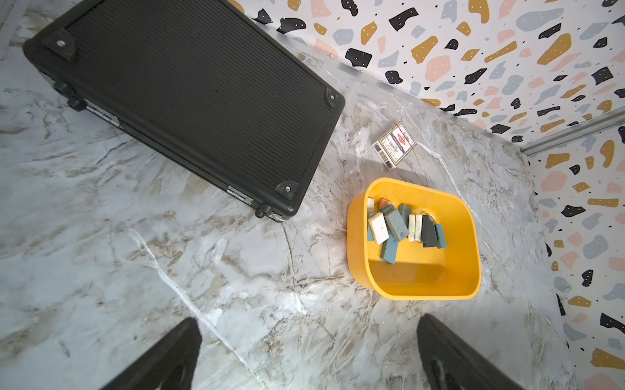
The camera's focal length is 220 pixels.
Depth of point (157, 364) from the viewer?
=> 7.0 cm
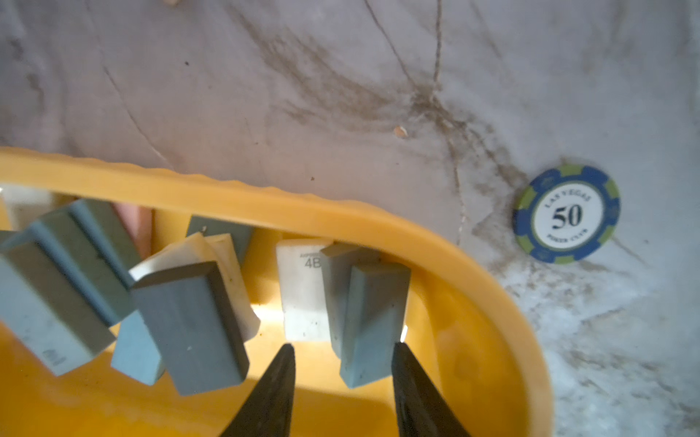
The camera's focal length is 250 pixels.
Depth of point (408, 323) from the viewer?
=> 11.5 cm
